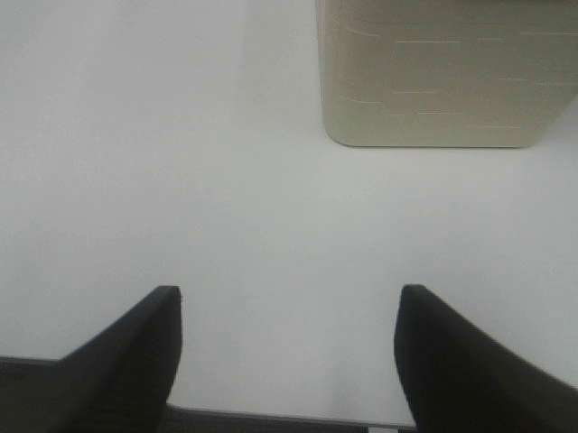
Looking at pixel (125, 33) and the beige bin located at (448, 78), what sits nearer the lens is the beige bin located at (448, 78).
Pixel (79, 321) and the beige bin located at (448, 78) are 321 mm apart.
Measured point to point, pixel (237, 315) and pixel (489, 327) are 180 mm apart.
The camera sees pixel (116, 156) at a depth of 408 mm.
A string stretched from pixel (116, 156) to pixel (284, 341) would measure 224 mm.
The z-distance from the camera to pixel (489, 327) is 324 mm.
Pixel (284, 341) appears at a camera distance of 318 mm.
